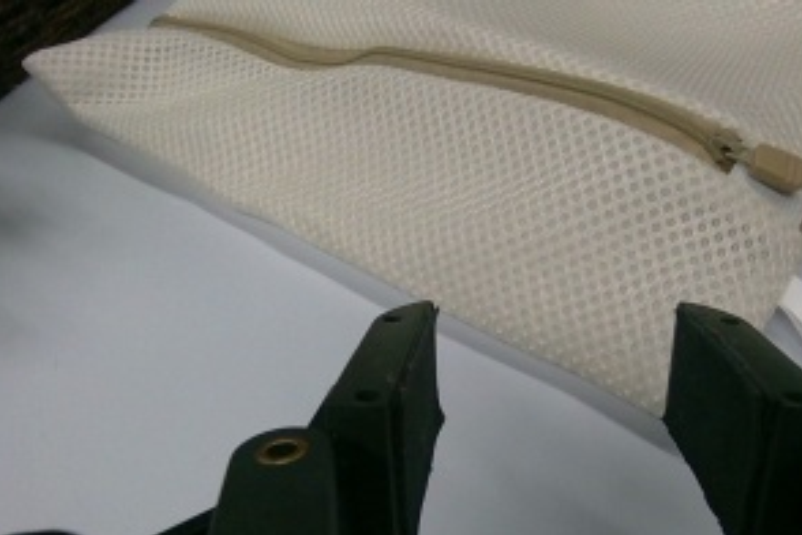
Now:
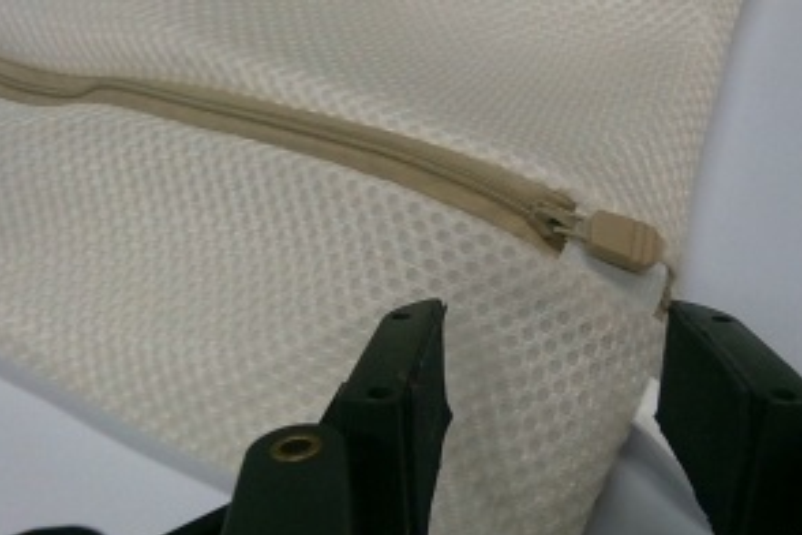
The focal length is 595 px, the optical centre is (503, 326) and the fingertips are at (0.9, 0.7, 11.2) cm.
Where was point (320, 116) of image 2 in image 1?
[546, 70]
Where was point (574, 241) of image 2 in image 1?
[740, 165]
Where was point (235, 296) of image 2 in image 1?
[478, 192]
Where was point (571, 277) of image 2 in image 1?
[737, 189]
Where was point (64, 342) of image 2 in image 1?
[345, 223]
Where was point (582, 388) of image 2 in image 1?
[741, 269]
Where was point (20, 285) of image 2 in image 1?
[312, 186]
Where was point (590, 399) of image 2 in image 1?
[748, 278]
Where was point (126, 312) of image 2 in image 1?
[393, 204]
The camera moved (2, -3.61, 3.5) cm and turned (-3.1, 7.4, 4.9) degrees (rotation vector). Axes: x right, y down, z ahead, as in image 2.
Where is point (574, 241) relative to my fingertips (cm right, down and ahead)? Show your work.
In image 1: (740, 165)
Lens distortion: small
Without the rotation = (740, 165) rotated by (3.1, -7.4, -4.9) degrees = (643, 121)
Disparity in y = 121 - 241 = -120 px
Pixels from centre = 121 - 326 = -205 px
Depth = (focal length × move down - pixels from centre × move ahead) / disparity = (595 × (-3.61) - (-205) × 3.5) / (-120) = (-2147.95 - (-717.5)) / (-120) = -1430.45 / (-120) = 11.9 cm
Right of the camera = (x - centre x) × depth / focal length = (574 - 503) × 11.9 / 595 = 1.4 cm
Down from the camera = (y - centre y) × depth / focal length = (241 - 326) × 11.9 / 595 = -1.7 cm
From the fingertips = (right, down, depth) - fingertips = (1.4, -1.7, 11.9) - (0.9, 0.7, 11.2) = (0.5, -2.4, 0.7) cm
Between the fingers? no
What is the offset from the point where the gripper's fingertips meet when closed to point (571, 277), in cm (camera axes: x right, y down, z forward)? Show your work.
In image 1: (737, 189)
Lens distortion: small
Without the rotation = (737, 189) rotated by (3.1, -7.4, -4.9) degrees = (642, 145)
Disparity in y = 145 - 277 = -132 px
Pixels from centre = 145 - 326 = -181 px
Depth = (focal length × move down - pixels from centre × move ahead) / disparity = (595 × (-3.61) - (-181) × 3.5) / (-132) = (-2147.95 - (-633.5)) / (-132) = -1514.45 / (-132) = 11.5 cm
Right of the camera = (x - centre x) × depth / focal length = (571 - 503) × 11.5 / 595 = 1.3 cm
Down from the camera = (y - centre y) × depth / focal length = (277 - 326) × 11.5 / 595 = -0.9 cm
From the fingertips = (right, down, depth) - fingertips = (1.3, -0.9, 11.5) - (0.9, 0.7, 11.2) = (0.4, -1.6, 0.3) cm
Between the fingers? maybe
